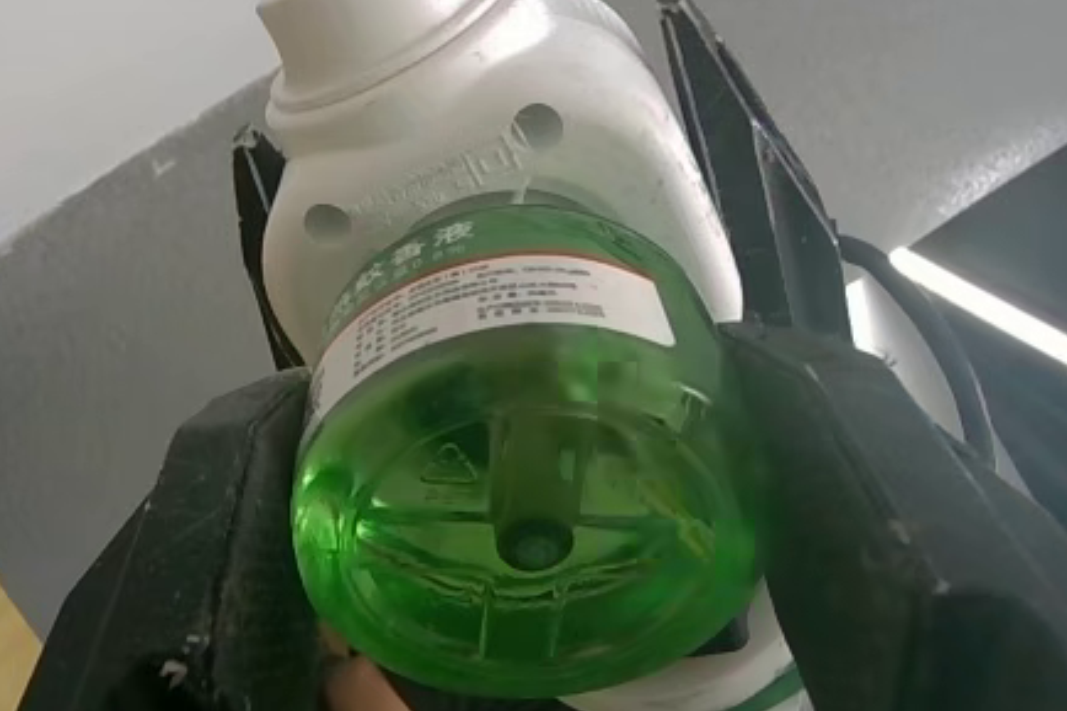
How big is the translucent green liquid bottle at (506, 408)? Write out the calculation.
Actual size ≈ 4.7 cm
Opposite edges: (480, 209), (544, 695)
Size in pixels = √((544 - 480)² + (695 - 209)²) = 490 px
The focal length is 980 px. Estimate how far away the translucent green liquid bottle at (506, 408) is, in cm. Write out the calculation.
Depth = focal length × actual size / size in pixels = 980 × 4.7 / 490 = 9.4 cm
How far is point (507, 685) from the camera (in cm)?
9.3
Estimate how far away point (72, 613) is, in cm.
6.7
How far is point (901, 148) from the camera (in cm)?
71.8
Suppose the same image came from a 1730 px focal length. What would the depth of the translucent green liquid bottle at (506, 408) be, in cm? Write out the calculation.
Depth = focal length × actual size / size in pixels = 1730 × 4.7 / 490 = 16.6 cm
